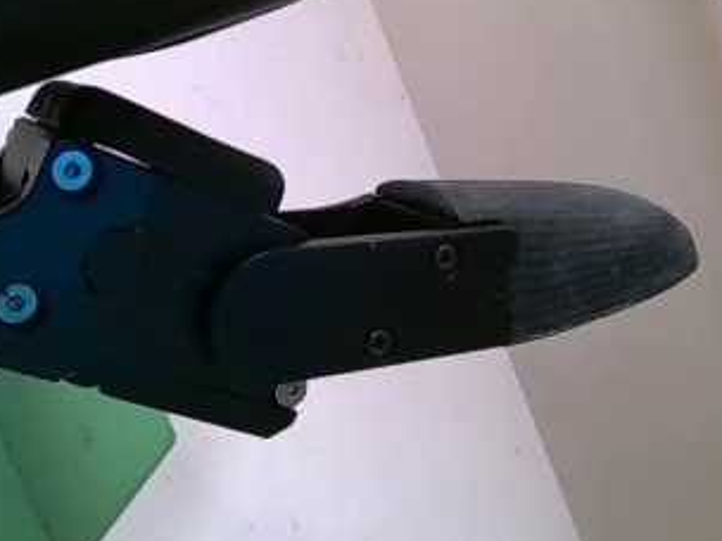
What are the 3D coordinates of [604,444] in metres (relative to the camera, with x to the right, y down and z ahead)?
(0.154, 0.109, 0.614)

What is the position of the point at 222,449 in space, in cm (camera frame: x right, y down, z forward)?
(-4.2, 5.4, 28.9)

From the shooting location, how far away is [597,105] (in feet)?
1.730

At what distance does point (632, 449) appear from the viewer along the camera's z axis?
61.2cm

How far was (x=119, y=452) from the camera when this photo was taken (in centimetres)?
17.7

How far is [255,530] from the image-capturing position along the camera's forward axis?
0.297 m

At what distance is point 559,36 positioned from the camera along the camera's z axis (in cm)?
51.6

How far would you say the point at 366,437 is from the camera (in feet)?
1.288

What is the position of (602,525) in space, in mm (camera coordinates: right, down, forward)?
(157, 165, 636)

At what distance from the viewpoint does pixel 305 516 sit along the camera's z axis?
0.328m

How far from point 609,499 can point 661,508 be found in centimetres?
3.3

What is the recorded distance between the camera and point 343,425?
0.374 m

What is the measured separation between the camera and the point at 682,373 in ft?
1.919
